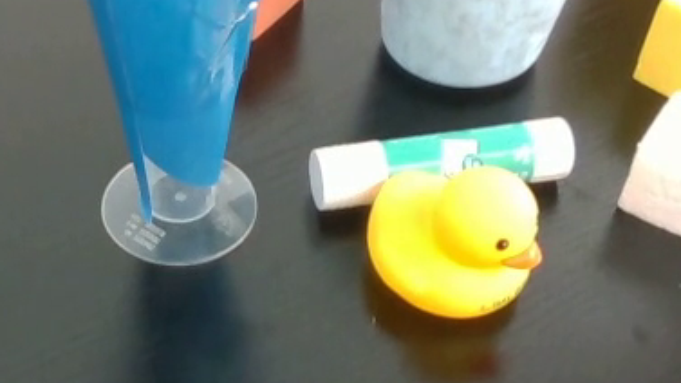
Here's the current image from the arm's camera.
Q1. Looking at the yellow rubber duck, how wide is it?
A1. Approximately 5.0 cm.

